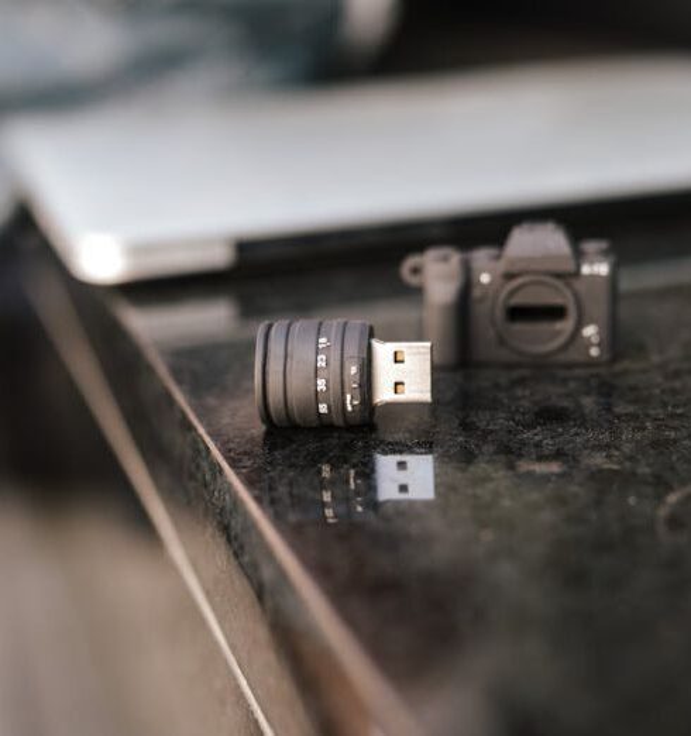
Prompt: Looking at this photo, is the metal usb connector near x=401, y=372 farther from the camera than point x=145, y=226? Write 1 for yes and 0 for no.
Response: 0

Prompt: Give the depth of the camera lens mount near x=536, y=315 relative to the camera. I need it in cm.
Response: 45.3 centimeters

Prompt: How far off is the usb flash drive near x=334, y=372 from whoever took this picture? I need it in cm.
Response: 39.8 centimeters

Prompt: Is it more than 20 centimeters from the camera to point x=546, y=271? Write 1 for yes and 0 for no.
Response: 1

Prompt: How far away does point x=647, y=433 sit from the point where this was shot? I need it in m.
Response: 0.404 meters

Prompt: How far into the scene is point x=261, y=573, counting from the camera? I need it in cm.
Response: 36.5 centimeters

